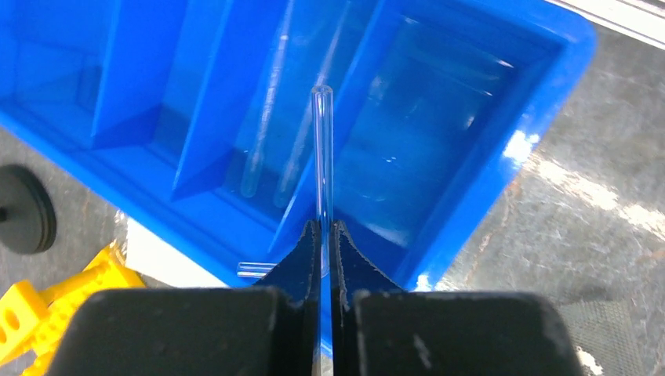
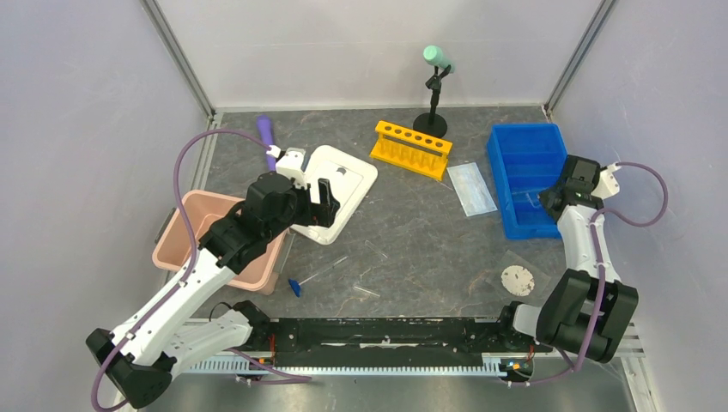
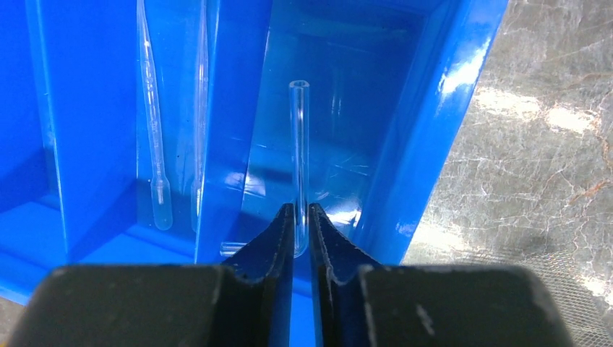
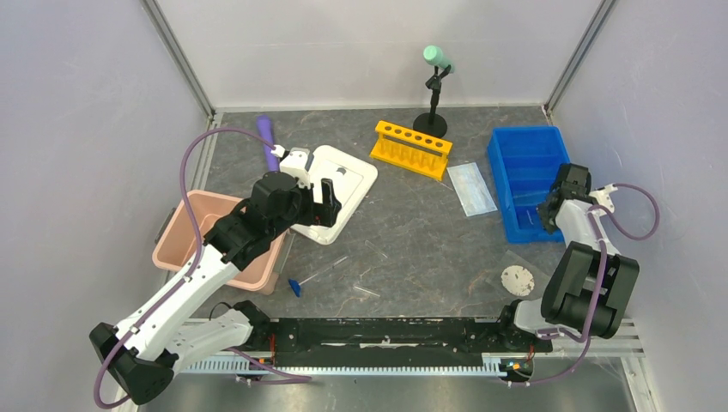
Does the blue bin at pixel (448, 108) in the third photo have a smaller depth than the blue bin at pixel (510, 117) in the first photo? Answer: Yes
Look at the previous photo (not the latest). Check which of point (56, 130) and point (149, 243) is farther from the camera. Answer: Point (149, 243)
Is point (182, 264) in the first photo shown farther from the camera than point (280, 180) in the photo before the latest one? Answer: Yes
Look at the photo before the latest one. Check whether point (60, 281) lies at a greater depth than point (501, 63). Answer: No
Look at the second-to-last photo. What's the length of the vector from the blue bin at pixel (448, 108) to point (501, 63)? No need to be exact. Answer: Roughly 3 inches
